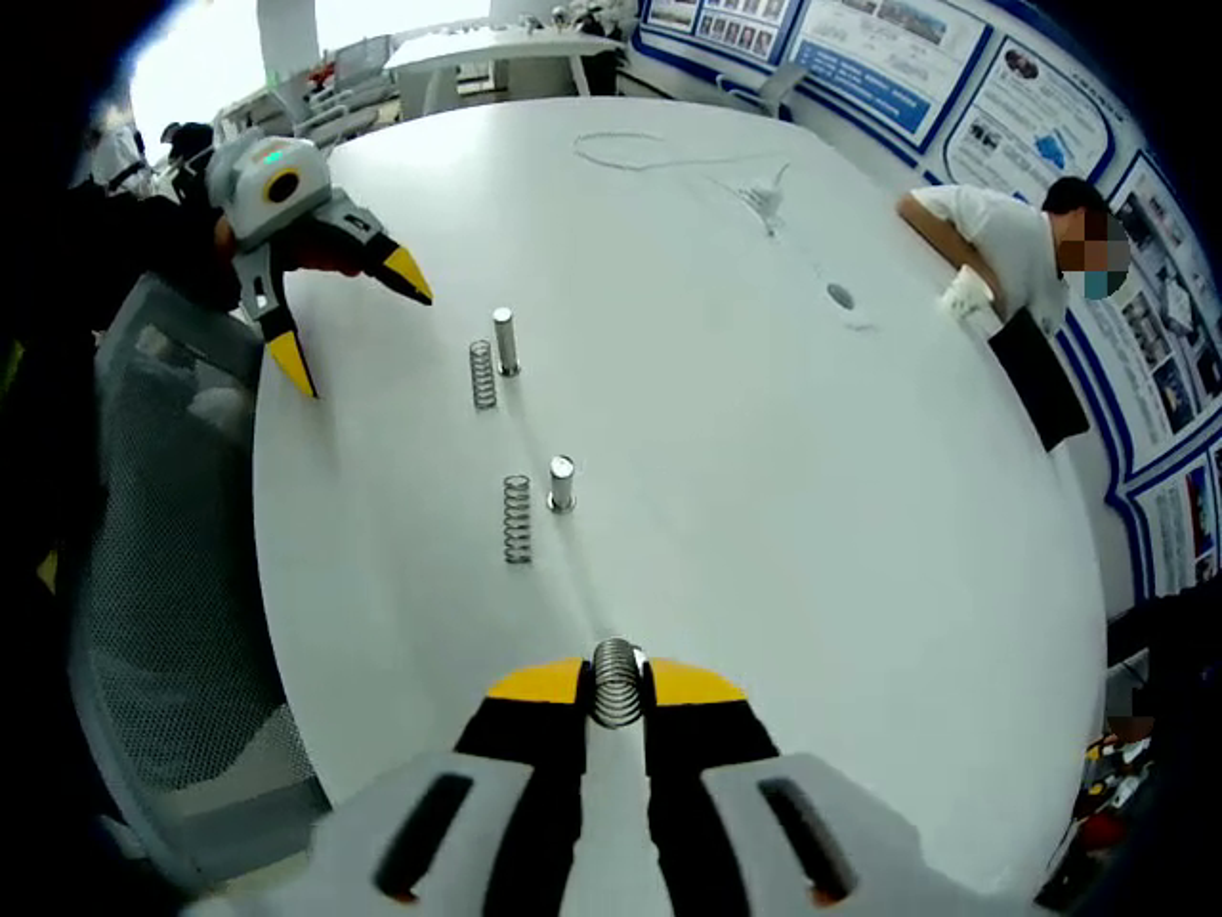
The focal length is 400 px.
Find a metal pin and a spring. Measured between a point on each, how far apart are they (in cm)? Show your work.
Metal pin: at (506, 344), depth ≈ 24.7 cm
Spring: at (516, 486), depth ≈ 24.6 cm
Difference across the image ≈ 9.2 cm
Depth difference = 24.7 - 24.6 = 0.1 cm
Straight-line distance = √(difference across the image² + depth difference²) = √(9.2² + 0.1²) = 9.2 cm
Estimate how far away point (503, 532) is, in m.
0.235
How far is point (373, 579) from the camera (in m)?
0.210
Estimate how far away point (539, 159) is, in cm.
41.2
